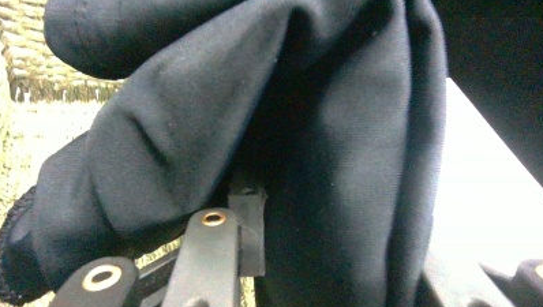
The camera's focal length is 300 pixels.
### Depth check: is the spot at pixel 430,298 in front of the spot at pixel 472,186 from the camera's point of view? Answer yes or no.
yes

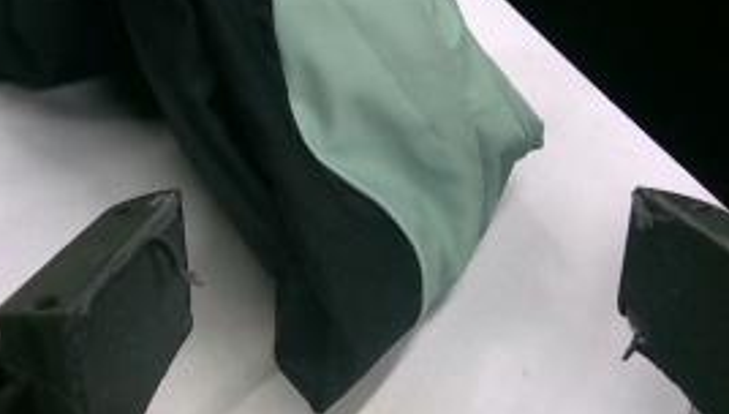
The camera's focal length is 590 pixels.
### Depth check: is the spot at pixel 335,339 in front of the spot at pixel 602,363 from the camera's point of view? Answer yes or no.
yes

